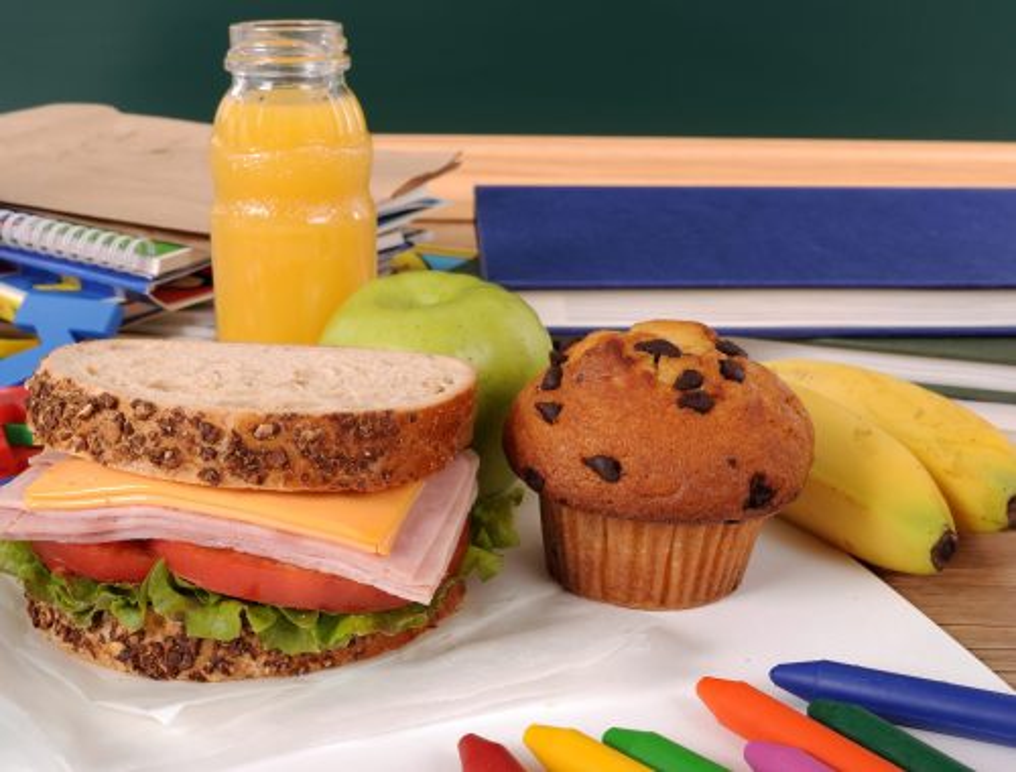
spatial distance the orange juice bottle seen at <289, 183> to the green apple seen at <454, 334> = 128 millimetres
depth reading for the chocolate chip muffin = 666 millimetres
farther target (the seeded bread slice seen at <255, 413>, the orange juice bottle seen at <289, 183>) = The orange juice bottle
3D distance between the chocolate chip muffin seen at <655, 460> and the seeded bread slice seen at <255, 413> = 114 millimetres
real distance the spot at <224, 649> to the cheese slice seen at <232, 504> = 42 millimetres
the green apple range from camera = 732 millimetres
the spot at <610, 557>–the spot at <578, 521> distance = 14 millimetres
